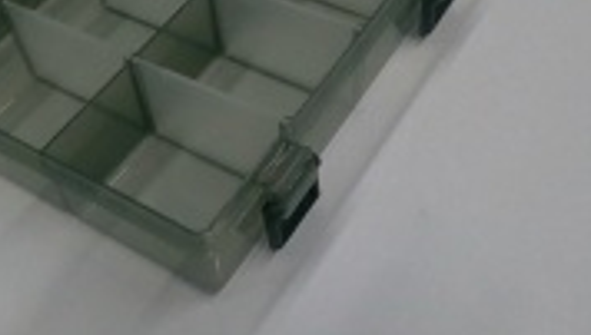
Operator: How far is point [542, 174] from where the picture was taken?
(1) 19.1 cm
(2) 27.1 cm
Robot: 2
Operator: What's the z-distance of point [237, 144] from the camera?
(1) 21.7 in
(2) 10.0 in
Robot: 2
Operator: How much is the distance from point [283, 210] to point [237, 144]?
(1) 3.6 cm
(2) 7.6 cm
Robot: 1
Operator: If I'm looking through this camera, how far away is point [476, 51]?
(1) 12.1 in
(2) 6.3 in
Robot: 1
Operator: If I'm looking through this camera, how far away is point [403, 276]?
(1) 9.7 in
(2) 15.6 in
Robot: 1
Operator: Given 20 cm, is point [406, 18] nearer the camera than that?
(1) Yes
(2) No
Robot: 2
